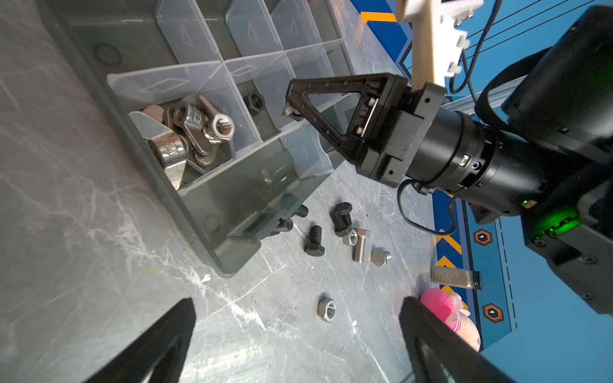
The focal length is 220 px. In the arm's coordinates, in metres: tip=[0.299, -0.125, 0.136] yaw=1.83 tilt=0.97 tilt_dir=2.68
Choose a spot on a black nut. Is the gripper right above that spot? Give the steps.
Black nut: at (254, 99)
Where the gripper would land: (193, 275)
Error right in the picture ≈ 0.043 m
Error up in the picture ≈ 0.167 m
Picture right, in the arm's axes = (cos(yaw), sin(yaw)) = (cos(1.83), sin(1.83)) = (-0.256, 0.967)
Picture up, in the arm's axes = (-sin(yaw), cos(yaw)) = (-0.967, -0.256)
Move = error right × picture right + error up × picture up = 0.043 × (-0.256, 0.967) + 0.167 × (-0.967, -0.256) = (-0.172, -0.001) m
Target = tip + move = (0.299, -0.125) + (-0.172, -0.001) = (0.127, -0.126) m
Distance to move = √((-0.172)² + (-0.001)²) = 0.172 m
Lined up (within 0.02 m)? 0.172 ≥ 0.02, so no
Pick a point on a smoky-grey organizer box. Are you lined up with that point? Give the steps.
Smoky-grey organizer box: at (145, 52)
Where the gripper would land: (193, 275)
Error right in the picture ≈ -0.054 m
Error up in the picture ≈ 0.167 m
Picture right, in the arm's axes = (cos(yaw), sin(yaw)) = (cos(1.83), sin(1.83)) = (-0.256, 0.967)
Picture up, in the arm's axes = (-sin(yaw), cos(yaw)) = (-0.967, -0.256)
Move = error right × picture right + error up × picture up = -0.054 × (-0.256, 0.967) + 0.167 × (-0.967, -0.256) = (-0.148, -0.095) m
Target = tip + move = (0.299, -0.125) + (-0.148, -0.095) = (0.151, -0.220) m
Distance to move = √((-0.148)² + (-0.095)²) = 0.176 m
Lined up (within 0.02 m)? 0.176 ≥ 0.02, so no
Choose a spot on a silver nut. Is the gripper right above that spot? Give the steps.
Silver nut: at (326, 307)
Where the gripper would land: (193, 275)
Error right in the picture ≈ 0.163 m
Error up in the picture ≈ -0.053 m
Picture right, in the arm's axes = (cos(yaw), sin(yaw)) = (cos(1.83), sin(1.83)) = (-0.256, 0.967)
Picture up, in the arm's axes = (-sin(yaw), cos(yaw)) = (-0.967, -0.256)
Move = error right × picture right + error up × picture up = 0.163 × (-0.256, 0.967) + (-0.053) × (-0.967, -0.256) = (0.010, 0.171) m
Target = tip + move = (0.299, -0.125) + (0.010, 0.171) = (0.309, 0.046) m
Distance to move = √(0.010² + 0.171²) = 0.171 m
Lined up (within 0.02 m)? 0.171 ≥ 0.02, so no
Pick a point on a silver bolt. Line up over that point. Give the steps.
Silver bolt: at (362, 233)
Where the gripper would land: (193, 275)
Error right in the picture ≈ 0.246 m
Error up in the picture ≈ 0.033 m
Picture right, in the arm's axes = (cos(yaw), sin(yaw)) = (cos(1.83), sin(1.83)) = (-0.256, 0.967)
Picture up, in the arm's axes = (-sin(yaw), cos(yaw)) = (-0.967, -0.256)
Move = error right × picture right + error up × picture up = 0.246 × (-0.256, 0.967) + 0.033 × (-0.967, -0.256) = (-0.095, 0.229) m
Target = tip + move = (0.299, -0.125) + (-0.095, 0.229) = (0.204, 0.104) m
Distance to move = √((-0.095)² + 0.229²) = 0.248 m
Already lined up (within 0.02 m)? 0.248 ≥ 0.02, so no
